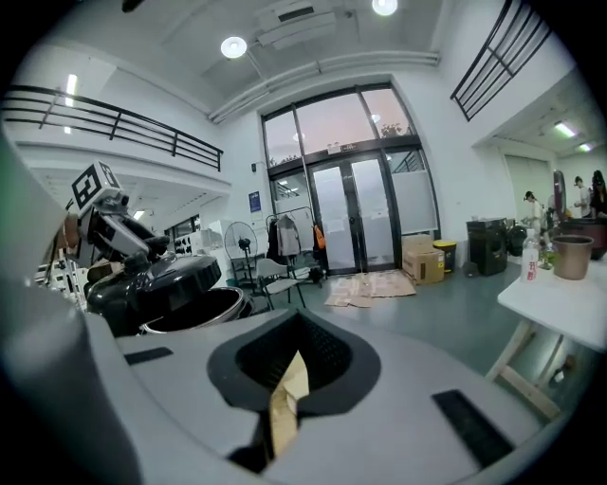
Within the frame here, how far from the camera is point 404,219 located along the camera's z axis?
256.5 cm

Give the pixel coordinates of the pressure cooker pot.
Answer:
(193,309)

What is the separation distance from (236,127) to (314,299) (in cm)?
463.5

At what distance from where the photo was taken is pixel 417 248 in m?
2.016

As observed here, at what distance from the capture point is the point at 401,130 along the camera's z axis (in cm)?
236.7

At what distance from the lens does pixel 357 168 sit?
272.7 centimetres

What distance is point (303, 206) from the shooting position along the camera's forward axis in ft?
10.201

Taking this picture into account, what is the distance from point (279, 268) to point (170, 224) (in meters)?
5.446

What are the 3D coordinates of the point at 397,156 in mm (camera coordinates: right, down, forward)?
(2074, -1774, 2495)

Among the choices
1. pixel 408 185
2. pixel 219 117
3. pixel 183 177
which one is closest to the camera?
pixel 183 177

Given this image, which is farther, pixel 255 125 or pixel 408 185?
pixel 255 125

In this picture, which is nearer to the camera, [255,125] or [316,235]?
[316,235]

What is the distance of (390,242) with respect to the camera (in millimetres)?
2675

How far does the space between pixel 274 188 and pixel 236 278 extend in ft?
7.646

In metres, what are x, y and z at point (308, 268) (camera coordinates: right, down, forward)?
(0.160, 0.661, 3.147)

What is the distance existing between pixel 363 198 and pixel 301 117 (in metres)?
2.588

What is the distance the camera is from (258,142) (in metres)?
3.012

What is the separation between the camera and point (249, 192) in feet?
10.374
